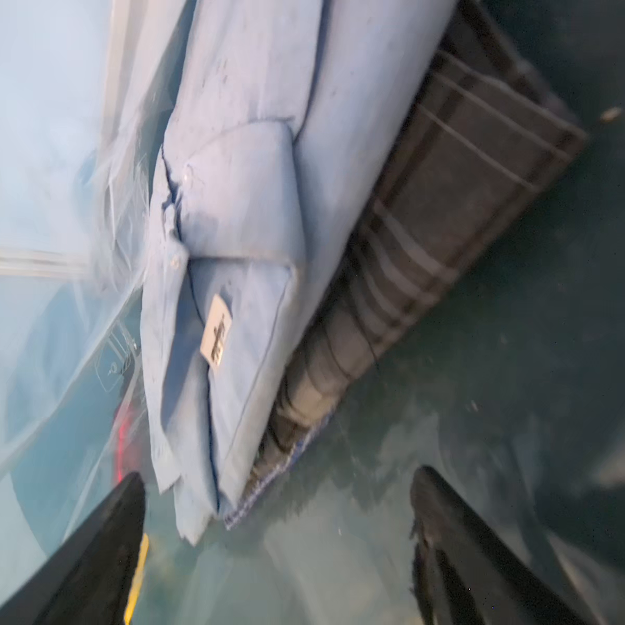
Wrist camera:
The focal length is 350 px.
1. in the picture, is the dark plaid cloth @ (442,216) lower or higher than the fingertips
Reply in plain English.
In the picture, the dark plaid cloth @ (442,216) appears higher than the fingertips.
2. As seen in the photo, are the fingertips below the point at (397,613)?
No.
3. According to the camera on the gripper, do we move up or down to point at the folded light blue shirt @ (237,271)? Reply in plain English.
To point straight at the folded light blue shirt @ (237,271), the robot's hand shifts in its camera picture up.
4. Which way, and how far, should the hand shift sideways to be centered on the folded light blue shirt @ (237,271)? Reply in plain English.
Seen from the wrist camera, the folded light blue shirt @ (237,271) is offset from the fingertips by 0.015 meters to the left.
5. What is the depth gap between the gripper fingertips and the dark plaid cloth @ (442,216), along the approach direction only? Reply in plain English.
For the fingertips to be even with the dark plaid cloth @ (442,216), the arm must advance 0.025 meters.
